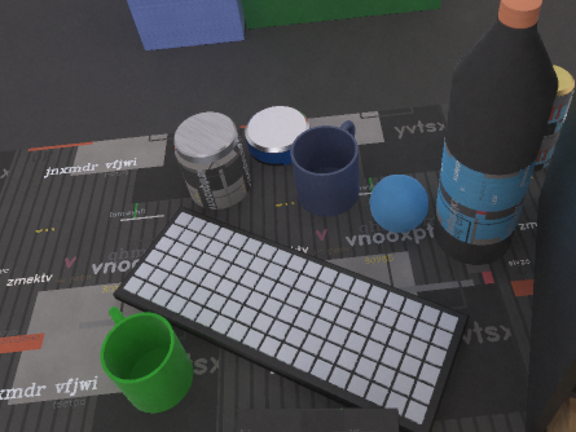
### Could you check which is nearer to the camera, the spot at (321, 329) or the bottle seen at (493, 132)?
The bottle seen at (493, 132) is closest.

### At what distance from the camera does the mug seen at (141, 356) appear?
It's about 24.5 inches away.

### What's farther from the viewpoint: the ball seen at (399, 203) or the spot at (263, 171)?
My answer is the spot at (263, 171).

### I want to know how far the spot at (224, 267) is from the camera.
That's 26.0 inches.

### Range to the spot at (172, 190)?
Depth: 29.8 inches.

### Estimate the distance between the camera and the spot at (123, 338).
I'd say 23.0 inches.

